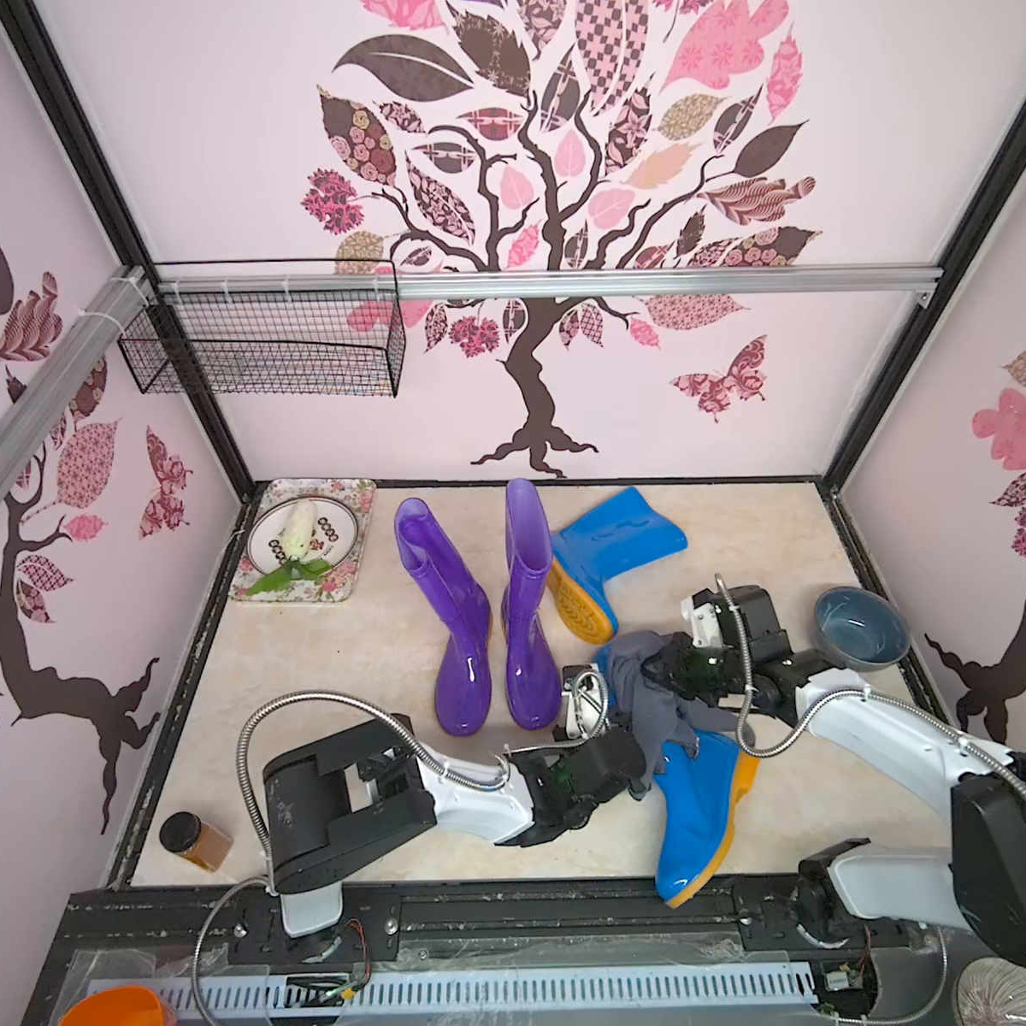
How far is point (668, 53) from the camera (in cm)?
73.5
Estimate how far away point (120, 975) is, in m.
0.72
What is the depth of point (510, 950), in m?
0.74
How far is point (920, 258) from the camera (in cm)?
95.0
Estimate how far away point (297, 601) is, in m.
1.05
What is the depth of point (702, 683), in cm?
76.4
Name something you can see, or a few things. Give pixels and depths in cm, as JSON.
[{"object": "brown cylinder bottle", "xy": [196, 841], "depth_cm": 73.1}, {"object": "grey-blue bowl", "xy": [858, 632], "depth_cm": 100.4}, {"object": "black wire basket", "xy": [250, 346], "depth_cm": 123.4}, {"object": "black base rail", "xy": [179, 933], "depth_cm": 75.5}, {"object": "orange round object", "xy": [103, 1006], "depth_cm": 64.2}, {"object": "white slotted cable duct", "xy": [244, 1002], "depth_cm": 70.7}]
